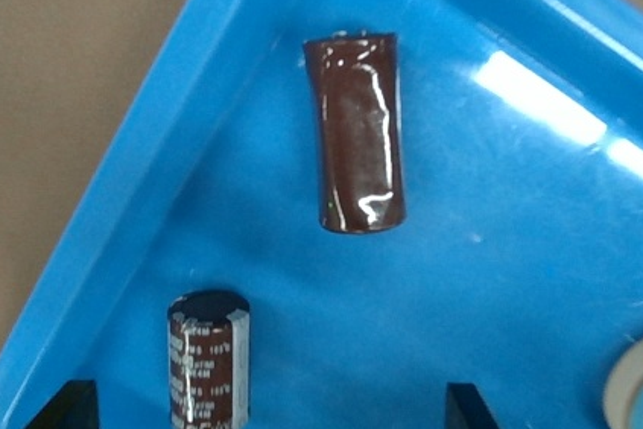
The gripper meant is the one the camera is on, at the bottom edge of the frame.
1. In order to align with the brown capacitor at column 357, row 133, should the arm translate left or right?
It's right for the brown capacitor at column 357, row 133.
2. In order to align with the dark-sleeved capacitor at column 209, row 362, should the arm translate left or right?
It's left for the dark-sleeved capacitor at column 209, row 362.
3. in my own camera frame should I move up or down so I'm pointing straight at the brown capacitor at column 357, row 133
Up.
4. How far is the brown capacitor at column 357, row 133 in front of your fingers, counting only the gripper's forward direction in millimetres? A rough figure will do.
Approximately 21 millimetres.
